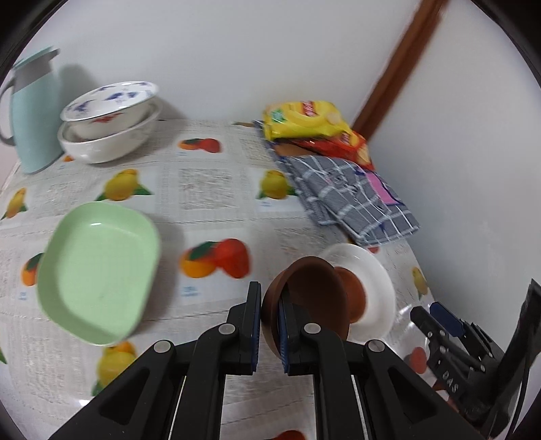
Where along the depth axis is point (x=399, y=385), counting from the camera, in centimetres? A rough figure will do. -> Close to 4 cm.
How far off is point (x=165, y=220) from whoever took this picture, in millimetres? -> Close to 241 mm.
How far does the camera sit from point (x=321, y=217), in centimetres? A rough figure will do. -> I'd say 31 cm.
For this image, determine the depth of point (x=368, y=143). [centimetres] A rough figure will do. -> Roughly 61 cm from the viewpoint.
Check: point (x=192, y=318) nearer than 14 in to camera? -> yep
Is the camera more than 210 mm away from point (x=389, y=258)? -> yep
